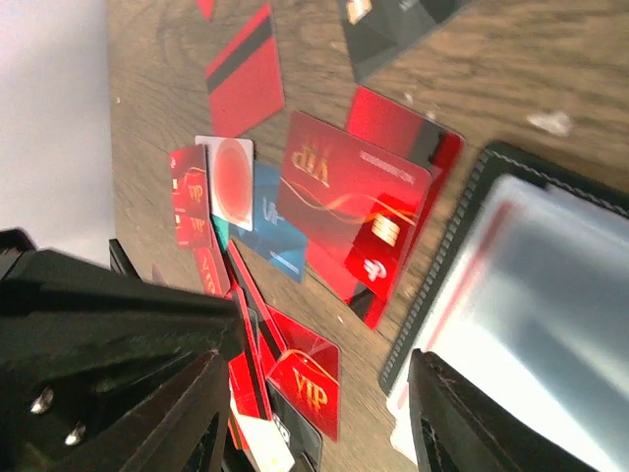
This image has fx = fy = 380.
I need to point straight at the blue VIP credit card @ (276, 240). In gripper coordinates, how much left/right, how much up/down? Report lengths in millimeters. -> 23 millimeters left; 21 millimeters down.
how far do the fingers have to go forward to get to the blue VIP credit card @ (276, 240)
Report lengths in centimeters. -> 12.0 centimeters.
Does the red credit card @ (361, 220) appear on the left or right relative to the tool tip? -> Right.
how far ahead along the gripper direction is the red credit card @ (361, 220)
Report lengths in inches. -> 2.9 inches.
